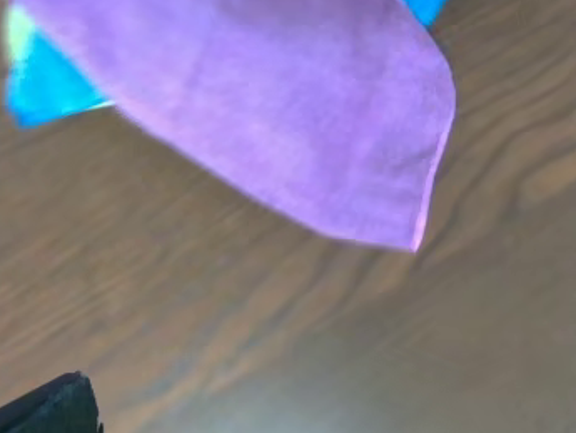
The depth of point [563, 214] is 310 mm.
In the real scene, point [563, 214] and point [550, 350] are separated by 81 mm, point to point.
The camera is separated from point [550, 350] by 304 mm.
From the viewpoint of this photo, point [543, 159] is 314 mm away.
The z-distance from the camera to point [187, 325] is 334 mm.
